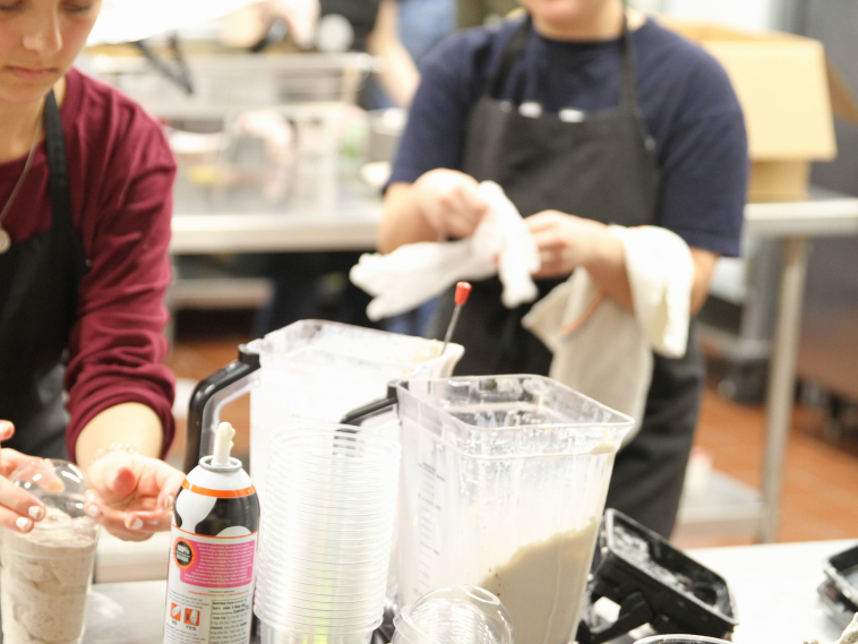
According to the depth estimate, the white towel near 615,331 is 2.11 m from the camera.
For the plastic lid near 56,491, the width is 0.08 m.
